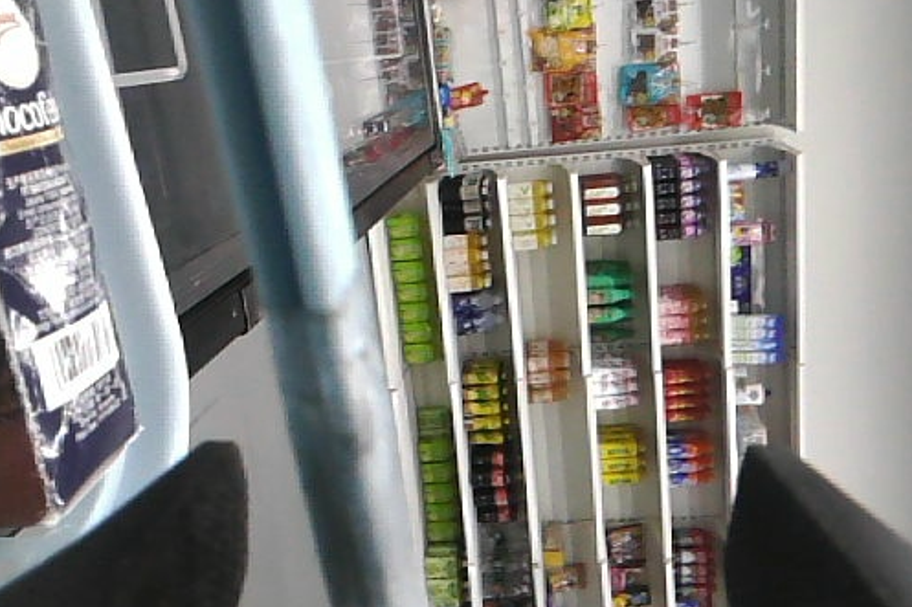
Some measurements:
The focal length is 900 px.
To be in line with the light blue basket handle @ 294,244, the fingertips should slide 1.8 cm left.
The cookies @ 19,244 sits 12.9 cm from the gripper's fingertips.
Measured in the wrist cam image, the light blue basket handle @ 294,244's vertical distance from the end effector's aim line is 4.7 cm up.
